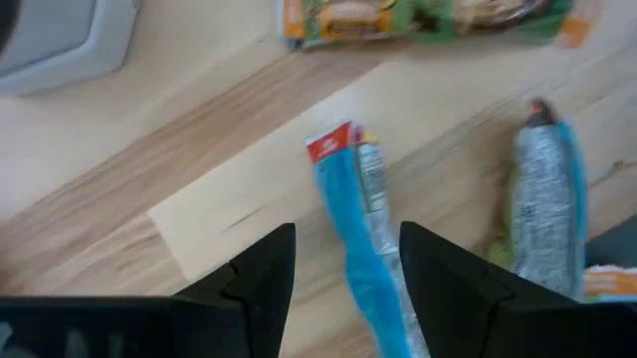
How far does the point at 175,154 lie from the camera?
0.573ft

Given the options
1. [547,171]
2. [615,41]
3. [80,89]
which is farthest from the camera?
[80,89]

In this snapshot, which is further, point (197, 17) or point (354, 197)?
point (197, 17)

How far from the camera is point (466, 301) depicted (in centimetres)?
6.6

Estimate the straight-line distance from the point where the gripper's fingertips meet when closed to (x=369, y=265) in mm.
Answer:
38

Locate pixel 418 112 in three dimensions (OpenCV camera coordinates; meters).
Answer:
(0.048, -0.034, 0.158)

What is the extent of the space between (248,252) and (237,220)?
9.6cm

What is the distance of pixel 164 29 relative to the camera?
0.17m

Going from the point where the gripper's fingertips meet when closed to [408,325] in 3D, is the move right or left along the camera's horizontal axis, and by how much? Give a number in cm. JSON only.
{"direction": "right", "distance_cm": 2.9}

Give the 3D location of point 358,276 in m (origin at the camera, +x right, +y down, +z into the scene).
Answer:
(0.017, 0.043, 0.146)

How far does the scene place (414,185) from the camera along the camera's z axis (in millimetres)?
160

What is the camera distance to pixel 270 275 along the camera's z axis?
74 mm

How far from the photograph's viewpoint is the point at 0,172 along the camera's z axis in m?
0.18

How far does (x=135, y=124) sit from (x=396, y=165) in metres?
0.14

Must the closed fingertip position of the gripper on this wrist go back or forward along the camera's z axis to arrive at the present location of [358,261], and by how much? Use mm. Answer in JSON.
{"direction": "forward", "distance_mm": 34}

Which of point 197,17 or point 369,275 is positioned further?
point 197,17

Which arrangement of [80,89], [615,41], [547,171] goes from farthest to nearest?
[80,89]
[615,41]
[547,171]

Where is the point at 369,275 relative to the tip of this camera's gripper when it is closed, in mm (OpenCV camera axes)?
(12, 23, 33)

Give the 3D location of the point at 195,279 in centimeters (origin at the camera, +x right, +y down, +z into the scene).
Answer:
(-6.8, 5.3, 17.4)

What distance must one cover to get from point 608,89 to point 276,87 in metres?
0.16

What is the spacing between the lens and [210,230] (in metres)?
0.17

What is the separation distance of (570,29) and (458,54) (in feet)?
0.15

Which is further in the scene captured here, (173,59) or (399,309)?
(173,59)

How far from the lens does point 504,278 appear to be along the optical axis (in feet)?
0.22

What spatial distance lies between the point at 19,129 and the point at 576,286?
0.29 meters

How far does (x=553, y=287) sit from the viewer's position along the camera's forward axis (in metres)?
0.13

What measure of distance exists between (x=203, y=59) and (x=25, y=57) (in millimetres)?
71
